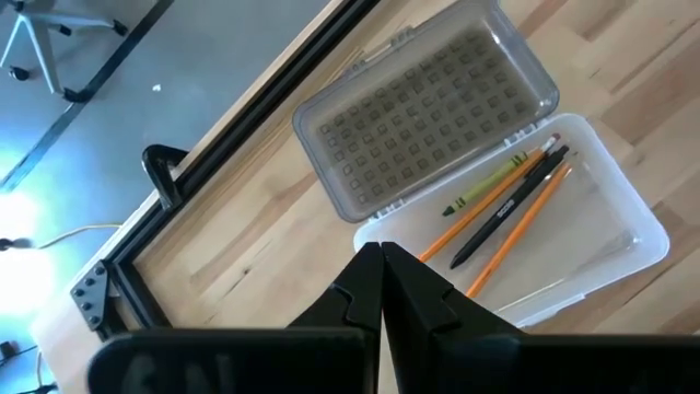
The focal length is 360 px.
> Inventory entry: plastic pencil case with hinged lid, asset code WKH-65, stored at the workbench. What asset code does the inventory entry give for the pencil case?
The asset code is WKH-65.
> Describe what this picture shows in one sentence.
A black robotic gripper is above a wooden tabletop where an open plastic case holds two orange pencils, a black pen or marker and a green crayon.
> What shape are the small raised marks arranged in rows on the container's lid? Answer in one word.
Square
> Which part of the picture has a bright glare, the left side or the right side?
The bright glare is on the left side, on the floor.
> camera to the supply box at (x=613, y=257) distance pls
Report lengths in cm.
29.9 cm
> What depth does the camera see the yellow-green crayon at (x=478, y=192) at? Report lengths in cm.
33.2 cm
